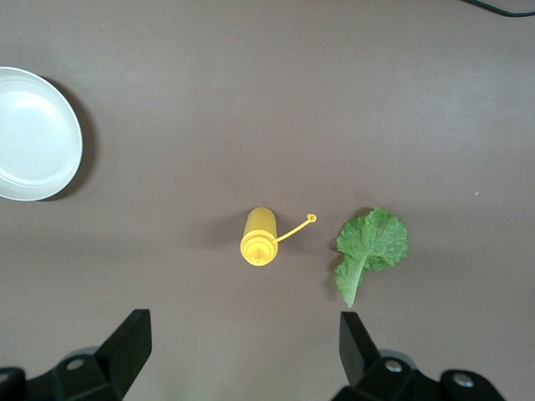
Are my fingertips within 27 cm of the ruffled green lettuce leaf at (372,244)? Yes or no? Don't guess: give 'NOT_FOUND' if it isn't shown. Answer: No
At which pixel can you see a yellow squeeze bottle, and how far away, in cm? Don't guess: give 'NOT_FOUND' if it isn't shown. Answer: (258,237), 40.1 cm
